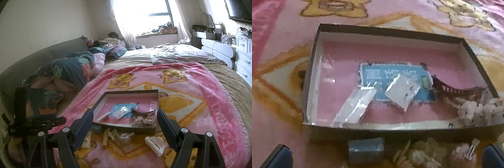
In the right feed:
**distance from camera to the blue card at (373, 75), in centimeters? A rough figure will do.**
About 39 centimeters.

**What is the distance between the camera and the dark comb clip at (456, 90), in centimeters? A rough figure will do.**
37 centimeters, roughly.

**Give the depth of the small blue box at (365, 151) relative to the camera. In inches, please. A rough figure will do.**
About 10 inches from the camera.

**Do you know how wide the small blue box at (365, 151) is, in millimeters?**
roughly 42 millimeters

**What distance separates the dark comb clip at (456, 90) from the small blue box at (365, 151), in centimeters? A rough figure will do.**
I get 19 centimeters.

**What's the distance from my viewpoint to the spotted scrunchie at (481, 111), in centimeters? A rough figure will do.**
That's 32 centimeters.

